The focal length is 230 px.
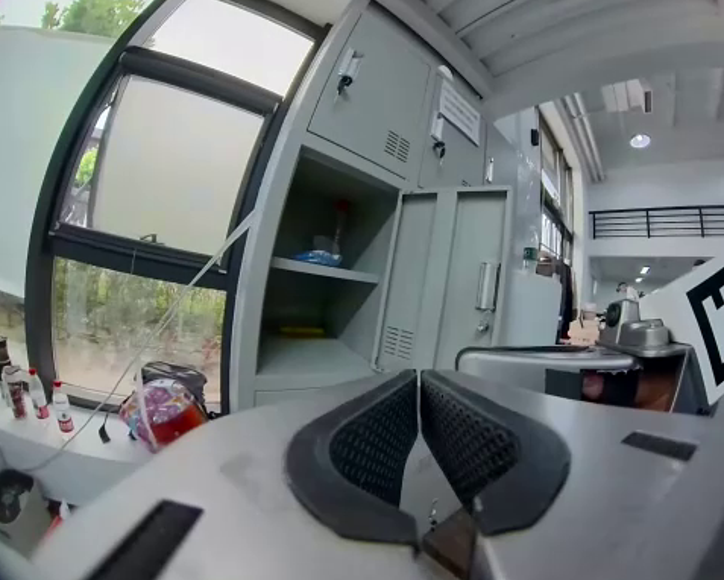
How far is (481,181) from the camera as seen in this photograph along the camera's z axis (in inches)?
25.63

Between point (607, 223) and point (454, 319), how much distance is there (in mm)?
6927

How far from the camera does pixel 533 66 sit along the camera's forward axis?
2.874 ft

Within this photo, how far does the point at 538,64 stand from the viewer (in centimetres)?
84.1

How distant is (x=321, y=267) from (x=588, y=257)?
22.040ft

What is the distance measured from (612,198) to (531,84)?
5712 millimetres

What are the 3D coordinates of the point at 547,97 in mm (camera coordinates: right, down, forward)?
(1269, -1371, 946)

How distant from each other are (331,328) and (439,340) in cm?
42.0

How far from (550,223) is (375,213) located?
418.0 cm

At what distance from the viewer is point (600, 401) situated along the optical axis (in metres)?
0.076

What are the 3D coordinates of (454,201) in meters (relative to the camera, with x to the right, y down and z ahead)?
(0.183, -0.179, 0.413)

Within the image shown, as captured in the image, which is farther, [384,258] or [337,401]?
[384,258]

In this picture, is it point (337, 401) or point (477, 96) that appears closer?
point (337, 401)

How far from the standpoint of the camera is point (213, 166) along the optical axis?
0.904 meters

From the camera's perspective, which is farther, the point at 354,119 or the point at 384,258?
the point at 384,258

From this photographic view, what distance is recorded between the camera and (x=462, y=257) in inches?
16.27

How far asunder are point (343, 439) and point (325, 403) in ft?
0.060

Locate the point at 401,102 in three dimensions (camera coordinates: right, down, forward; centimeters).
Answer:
(8.0, -46.9, 45.8)

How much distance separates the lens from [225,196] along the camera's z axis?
0.947 meters

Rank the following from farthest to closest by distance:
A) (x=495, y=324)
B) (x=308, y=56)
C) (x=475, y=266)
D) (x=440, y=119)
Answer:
1. (x=308, y=56)
2. (x=440, y=119)
3. (x=475, y=266)
4. (x=495, y=324)

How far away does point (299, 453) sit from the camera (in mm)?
60

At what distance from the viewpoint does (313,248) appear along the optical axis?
72.5 centimetres

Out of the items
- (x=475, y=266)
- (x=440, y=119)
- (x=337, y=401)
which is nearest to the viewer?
(x=337, y=401)
